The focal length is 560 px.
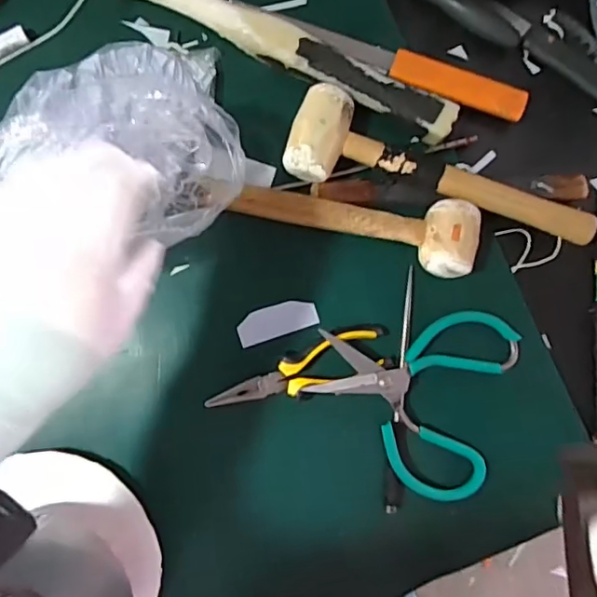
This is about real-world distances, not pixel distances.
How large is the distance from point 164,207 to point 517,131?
12.55 inches

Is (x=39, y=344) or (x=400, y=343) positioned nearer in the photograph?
(x=39, y=344)

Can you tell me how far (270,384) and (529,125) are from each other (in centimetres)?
32.1

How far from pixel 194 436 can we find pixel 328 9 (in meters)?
0.400

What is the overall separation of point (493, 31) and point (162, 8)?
29.1 centimetres

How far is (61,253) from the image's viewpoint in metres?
0.273

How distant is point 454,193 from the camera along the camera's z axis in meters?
0.471

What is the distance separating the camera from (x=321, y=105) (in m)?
0.461

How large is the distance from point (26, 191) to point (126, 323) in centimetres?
8.9

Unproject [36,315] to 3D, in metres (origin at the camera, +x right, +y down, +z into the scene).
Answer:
(-0.131, 0.008, 0.269)

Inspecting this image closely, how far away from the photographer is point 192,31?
1.633ft

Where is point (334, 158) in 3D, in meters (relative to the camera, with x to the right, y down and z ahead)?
(0.029, -0.115, 0.466)

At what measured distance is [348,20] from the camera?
51.0 cm

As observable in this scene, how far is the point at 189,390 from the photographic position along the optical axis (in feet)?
1.615

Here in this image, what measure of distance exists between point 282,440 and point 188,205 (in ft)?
0.734

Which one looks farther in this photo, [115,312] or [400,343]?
[400,343]

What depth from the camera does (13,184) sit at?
297mm

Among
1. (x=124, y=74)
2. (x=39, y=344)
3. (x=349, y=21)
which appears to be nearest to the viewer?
(x=39, y=344)

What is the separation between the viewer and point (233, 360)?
19.57 inches

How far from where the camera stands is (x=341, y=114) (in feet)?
1.511

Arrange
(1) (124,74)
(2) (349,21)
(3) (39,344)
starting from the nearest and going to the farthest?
(3) (39,344)
(1) (124,74)
(2) (349,21)

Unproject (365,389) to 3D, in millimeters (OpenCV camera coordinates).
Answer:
(54, 76, 466)
